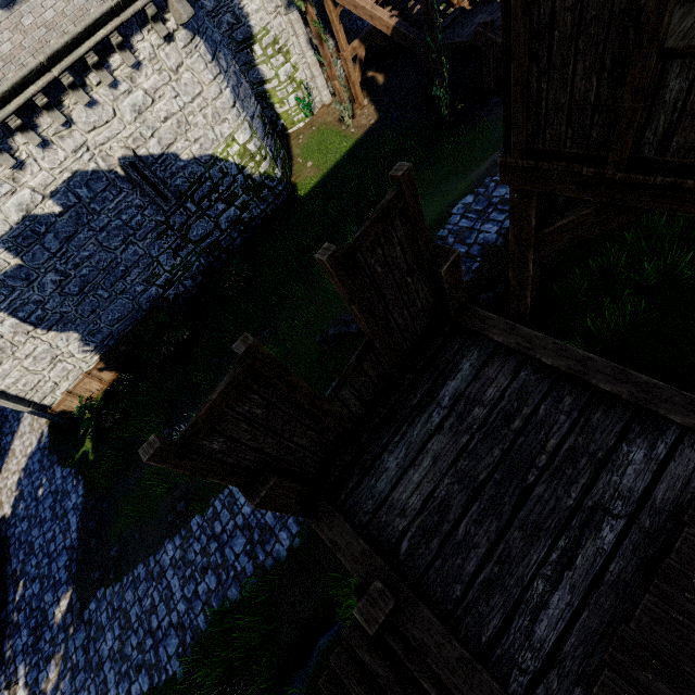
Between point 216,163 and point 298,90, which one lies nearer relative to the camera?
point 216,163

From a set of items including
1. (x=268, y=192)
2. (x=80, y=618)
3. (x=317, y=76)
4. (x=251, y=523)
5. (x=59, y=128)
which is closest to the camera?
(x=251, y=523)

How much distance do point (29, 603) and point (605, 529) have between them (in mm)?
16344

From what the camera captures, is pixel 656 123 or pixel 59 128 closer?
pixel 656 123

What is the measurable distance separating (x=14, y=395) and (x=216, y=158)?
12275 millimetres

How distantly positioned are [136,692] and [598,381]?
39.1ft

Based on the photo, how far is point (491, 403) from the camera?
12.9 feet

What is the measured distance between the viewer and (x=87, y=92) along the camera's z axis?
439 inches

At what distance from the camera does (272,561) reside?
7707 millimetres

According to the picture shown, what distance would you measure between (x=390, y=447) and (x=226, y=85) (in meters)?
16.1

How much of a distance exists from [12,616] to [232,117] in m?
19.4

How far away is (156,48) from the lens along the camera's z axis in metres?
11.8

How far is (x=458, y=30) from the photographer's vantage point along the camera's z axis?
14.1 m

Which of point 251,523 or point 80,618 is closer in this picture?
point 251,523

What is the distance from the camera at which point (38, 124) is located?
35.2 feet

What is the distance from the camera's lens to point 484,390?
402cm

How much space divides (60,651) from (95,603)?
1473 mm

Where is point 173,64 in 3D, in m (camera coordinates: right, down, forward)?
(-6.17, -10.01, 12.30)

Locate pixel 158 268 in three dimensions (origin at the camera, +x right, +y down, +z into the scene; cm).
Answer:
(-812, -338, 1490)

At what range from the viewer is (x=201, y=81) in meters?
13.1

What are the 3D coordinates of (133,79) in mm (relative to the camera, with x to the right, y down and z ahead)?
(-7252, -9051, 11750)

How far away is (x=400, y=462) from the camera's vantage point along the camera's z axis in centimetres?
398

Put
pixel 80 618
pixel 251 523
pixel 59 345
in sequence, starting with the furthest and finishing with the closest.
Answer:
1. pixel 59 345
2. pixel 80 618
3. pixel 251 523
